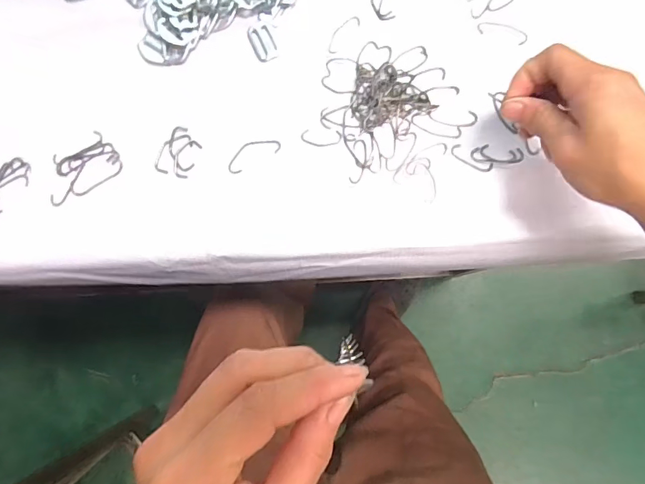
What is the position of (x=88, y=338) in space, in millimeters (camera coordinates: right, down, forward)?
(-667, 275, 1265)

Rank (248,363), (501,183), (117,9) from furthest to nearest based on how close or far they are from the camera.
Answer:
(117,9)
(501,183)
(248,363)

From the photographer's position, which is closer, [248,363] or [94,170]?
[248,363]

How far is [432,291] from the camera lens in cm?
108.0

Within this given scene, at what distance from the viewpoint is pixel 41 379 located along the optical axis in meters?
1.137

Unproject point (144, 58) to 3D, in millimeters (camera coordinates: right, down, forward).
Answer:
(-148, -153, 371)

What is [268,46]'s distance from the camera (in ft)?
1.207

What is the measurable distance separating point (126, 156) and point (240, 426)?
0.902ft

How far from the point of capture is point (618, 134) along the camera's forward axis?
0.773 ft

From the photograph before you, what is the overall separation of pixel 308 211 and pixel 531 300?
2.879 ft

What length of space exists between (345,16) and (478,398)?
0.952 meters

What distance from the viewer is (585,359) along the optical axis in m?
1.084

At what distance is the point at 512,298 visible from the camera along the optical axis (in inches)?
41.17

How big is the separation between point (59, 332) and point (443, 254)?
1.184m

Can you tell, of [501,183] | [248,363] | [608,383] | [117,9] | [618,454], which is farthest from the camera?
[608,383]

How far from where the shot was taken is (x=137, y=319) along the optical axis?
55.17 inches

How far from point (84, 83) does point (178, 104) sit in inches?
3.19

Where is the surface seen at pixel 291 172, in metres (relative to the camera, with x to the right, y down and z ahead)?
(-0.025, -0.055, 0.350)

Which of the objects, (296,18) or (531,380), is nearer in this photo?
(296,18)

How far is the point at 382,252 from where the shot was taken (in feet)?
1.125

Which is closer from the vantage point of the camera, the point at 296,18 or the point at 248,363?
the point at 248,363

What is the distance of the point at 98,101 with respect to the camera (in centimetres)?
36.5

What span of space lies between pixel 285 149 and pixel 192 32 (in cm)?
12.7
